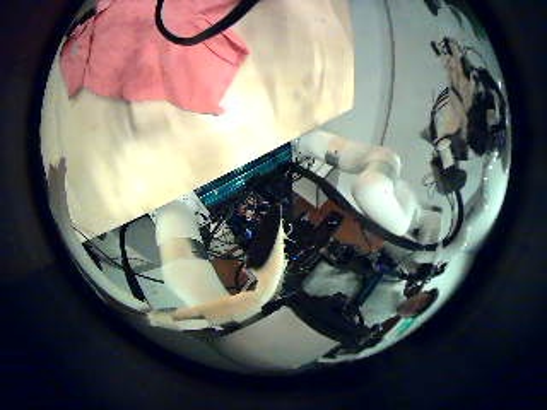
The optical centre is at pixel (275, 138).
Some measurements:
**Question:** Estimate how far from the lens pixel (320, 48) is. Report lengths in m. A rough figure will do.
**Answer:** About 0.33 meters.

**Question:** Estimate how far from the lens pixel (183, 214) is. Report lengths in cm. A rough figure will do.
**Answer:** 20 centimeters, roughly.

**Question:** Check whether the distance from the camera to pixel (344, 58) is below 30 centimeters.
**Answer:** Nope.

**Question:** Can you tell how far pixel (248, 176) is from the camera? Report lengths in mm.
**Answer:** 368 millimeters.

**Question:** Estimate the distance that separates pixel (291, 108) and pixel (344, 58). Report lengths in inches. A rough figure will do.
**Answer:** Just about 14 inches.

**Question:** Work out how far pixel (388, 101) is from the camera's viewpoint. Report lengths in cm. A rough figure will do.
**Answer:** Somewhere near 74 centimeters.

